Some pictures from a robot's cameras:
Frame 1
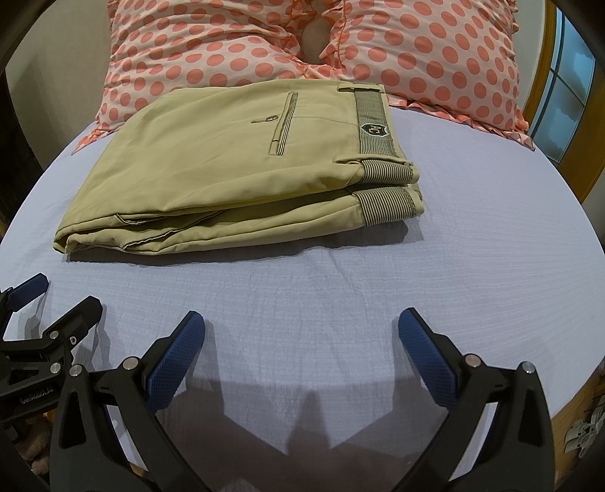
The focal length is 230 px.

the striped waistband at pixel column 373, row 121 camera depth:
19.0 centimeters
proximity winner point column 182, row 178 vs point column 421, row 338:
Point column 421, row 338
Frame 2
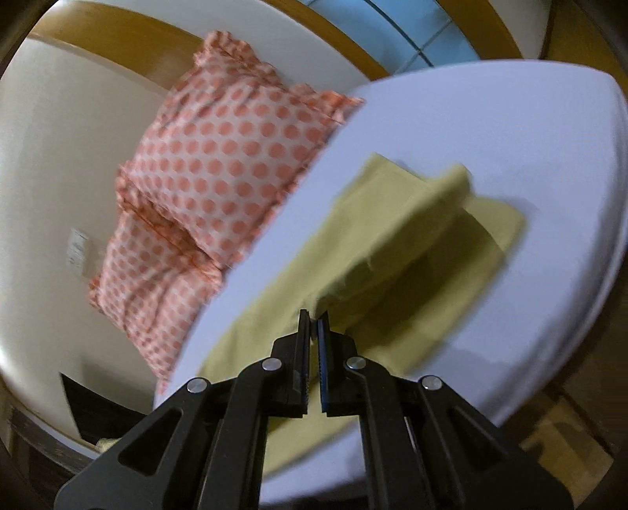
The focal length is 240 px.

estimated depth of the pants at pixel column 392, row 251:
11.8 centimeters
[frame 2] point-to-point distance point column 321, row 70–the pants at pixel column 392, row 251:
57.4 centimeters
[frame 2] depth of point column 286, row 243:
30.7 centimeters
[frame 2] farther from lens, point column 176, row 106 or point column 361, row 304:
Point column 176, row 106
